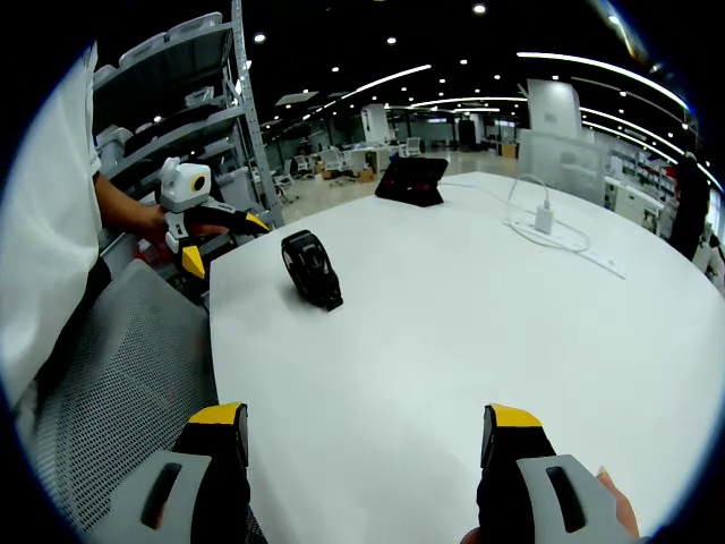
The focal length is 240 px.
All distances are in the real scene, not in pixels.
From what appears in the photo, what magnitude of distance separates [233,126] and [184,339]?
1397 mm

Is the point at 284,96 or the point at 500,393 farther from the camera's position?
the point at 284,96

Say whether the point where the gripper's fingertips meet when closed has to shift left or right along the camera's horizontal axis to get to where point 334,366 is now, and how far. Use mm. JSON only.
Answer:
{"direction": "left", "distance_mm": 35}

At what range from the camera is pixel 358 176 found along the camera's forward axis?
4.203 meters

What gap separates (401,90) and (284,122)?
3.089 meters

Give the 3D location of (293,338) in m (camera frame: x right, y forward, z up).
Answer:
(-0.083, 0.263, -0.058)

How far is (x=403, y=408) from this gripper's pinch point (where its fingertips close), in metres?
0.071

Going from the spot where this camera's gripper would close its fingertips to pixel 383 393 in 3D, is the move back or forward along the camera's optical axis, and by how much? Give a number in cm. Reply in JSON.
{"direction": "forward", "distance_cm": 6.8}

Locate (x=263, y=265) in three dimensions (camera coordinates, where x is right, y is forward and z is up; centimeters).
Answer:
(-20.9, 45.6, 4.5)

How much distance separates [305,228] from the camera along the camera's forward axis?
56.7 centimetres

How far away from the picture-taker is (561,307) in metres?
0.227

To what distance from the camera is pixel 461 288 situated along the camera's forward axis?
28.8cm

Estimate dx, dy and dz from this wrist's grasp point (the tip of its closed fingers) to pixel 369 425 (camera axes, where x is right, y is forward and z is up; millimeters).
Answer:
(-1, 46, -49)

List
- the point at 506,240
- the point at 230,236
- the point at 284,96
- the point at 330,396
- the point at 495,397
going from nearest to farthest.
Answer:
the point at 495,397 → the point at 330,396 → the point at 506,240 → the point at 230,236 → the point at 284,96

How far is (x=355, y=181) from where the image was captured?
4096mm

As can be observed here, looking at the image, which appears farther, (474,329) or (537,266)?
(537,266)

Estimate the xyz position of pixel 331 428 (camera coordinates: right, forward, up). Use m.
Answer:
(-0.029, 0.172, -0.116)

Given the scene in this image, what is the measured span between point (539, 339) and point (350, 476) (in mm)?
222

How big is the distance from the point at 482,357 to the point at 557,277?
0.660ft

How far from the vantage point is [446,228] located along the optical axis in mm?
429

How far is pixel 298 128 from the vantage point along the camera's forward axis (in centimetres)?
499.2

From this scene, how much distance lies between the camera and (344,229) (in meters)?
0.493

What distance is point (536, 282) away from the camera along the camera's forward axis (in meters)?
0.270

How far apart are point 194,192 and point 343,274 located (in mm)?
258

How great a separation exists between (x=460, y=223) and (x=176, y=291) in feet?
1.753

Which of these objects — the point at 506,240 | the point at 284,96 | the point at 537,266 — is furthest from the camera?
the point at 284,96

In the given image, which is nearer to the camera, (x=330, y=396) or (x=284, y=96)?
(x=330, y=396)
